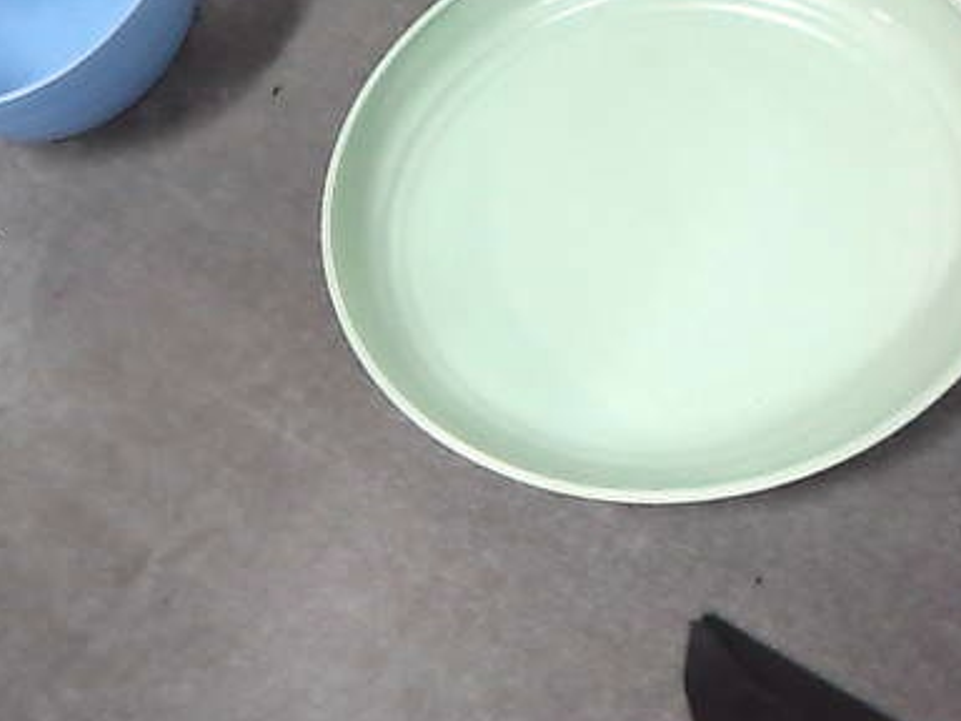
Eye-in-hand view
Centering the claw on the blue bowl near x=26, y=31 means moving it 121 mm left and 40 mm up.
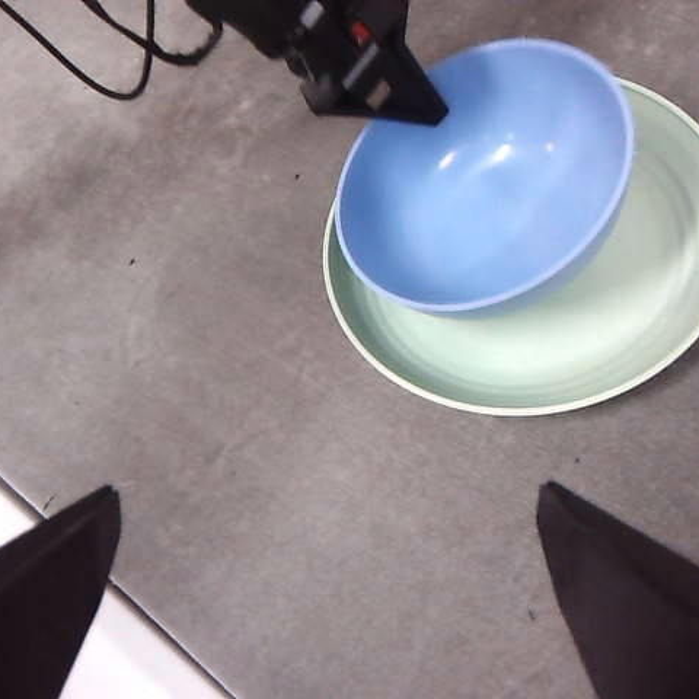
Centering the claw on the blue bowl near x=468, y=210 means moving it 74 mm right and 13 mm up.
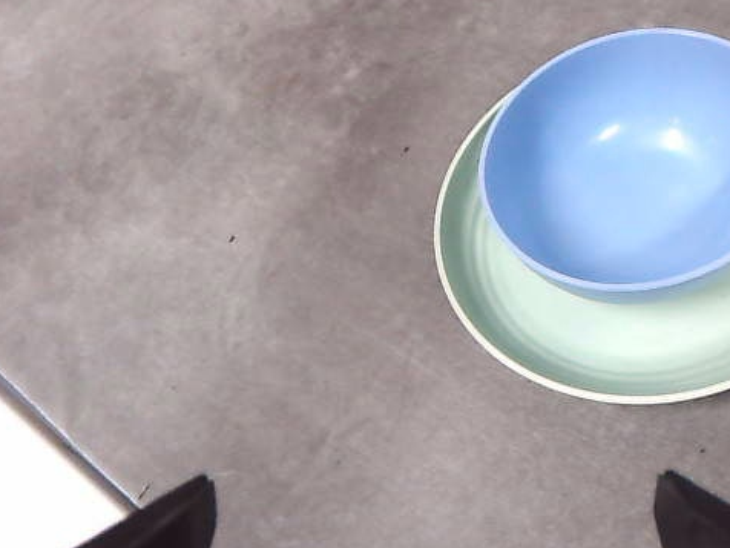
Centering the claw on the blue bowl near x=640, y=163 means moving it 107 mm right and 22 mm up.
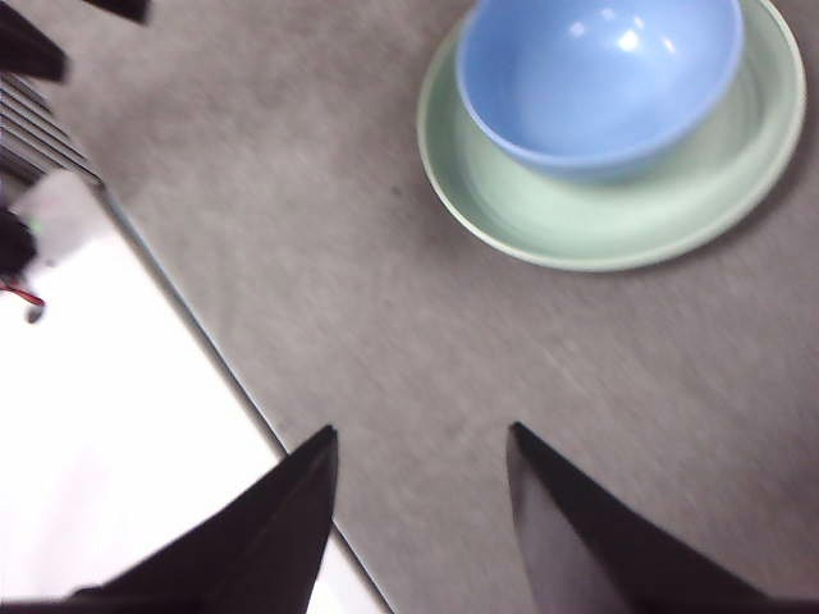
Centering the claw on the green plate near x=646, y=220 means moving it 118 mm right and 4 mm up.
